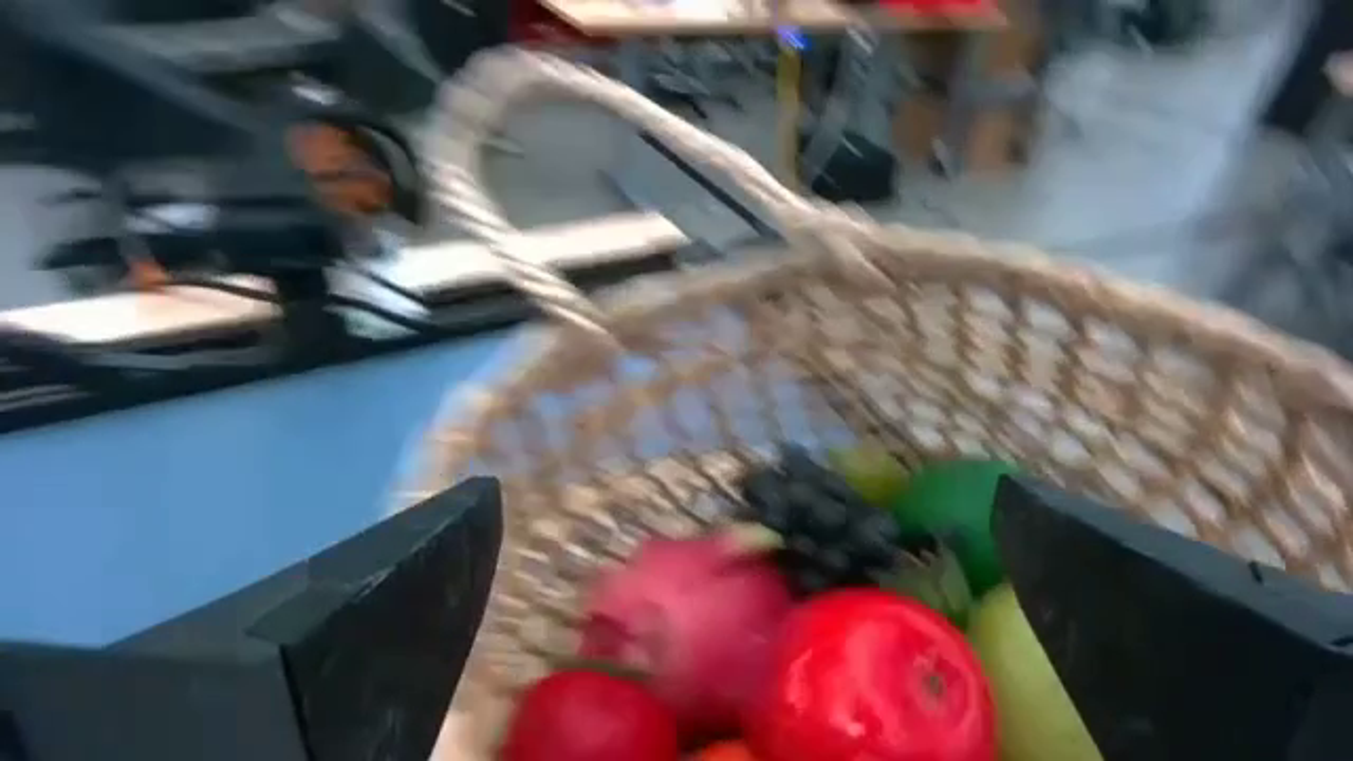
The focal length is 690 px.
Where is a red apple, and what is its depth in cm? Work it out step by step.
Pixel: (878, 677)
Opposite edges: (776, 674), (984, 674)
Span in pixels = 984 - 776 = 208 px
Real span: about 6.3 cm
Distance = focal length * real span / span in pixels = 690 * 6.3 / 208 = 20.9 cm
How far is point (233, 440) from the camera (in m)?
0.47
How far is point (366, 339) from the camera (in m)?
0.54
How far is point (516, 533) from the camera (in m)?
0.26
